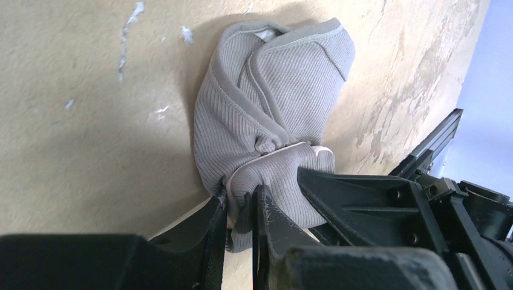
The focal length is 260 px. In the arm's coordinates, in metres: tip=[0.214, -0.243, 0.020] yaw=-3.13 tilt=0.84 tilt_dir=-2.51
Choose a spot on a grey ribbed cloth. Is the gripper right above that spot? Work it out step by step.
Grey ribbed cloth: pixel (278, 72)
Spot straight below the gripper: (229, 180)
Error right in the image ≈ 0.029 m
Error up in the image ≈ 0.063 m
Image right, in the arm's axes = (cos(yaw), sin(yaw)) = (cos(-3.13), sin(-3.13)) = (-1.000, -0.012)
Image up, in the arm's axes = (-sin(yaw), cos(yaw)) = (0.012, -1.000)
Move = error right × image right + error up × image up = 0.029 × (-1.000, -0.012) + 0.063 × (0.012, -1.000) = (-0.028, -0.063) m
Target = tip + move = (0.214, -0.243) + (-0.028, -0.063) = (0.186, -0.306) m
Distance to move = √((-0.028)² + (-0.063)²) = 0.069 m
Lined up (within 0.02 m)? 0.069 ≥ 0.02, so no
